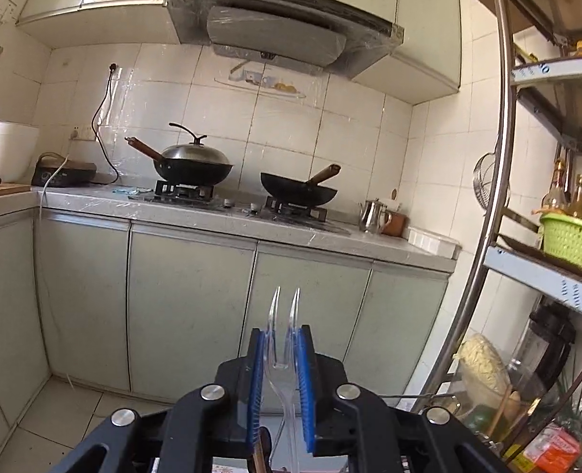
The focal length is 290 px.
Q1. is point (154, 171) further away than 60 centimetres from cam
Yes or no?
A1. Yes.

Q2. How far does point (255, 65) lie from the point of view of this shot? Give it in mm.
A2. 1274 millimetres.

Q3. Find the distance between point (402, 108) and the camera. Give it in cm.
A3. 146.4 centimetres.

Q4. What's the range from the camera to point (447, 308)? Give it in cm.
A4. 104.1 centimetres.

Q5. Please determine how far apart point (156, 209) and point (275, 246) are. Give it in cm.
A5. 37.4 centimetres.

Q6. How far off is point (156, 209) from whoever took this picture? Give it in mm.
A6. 786 millimetres.

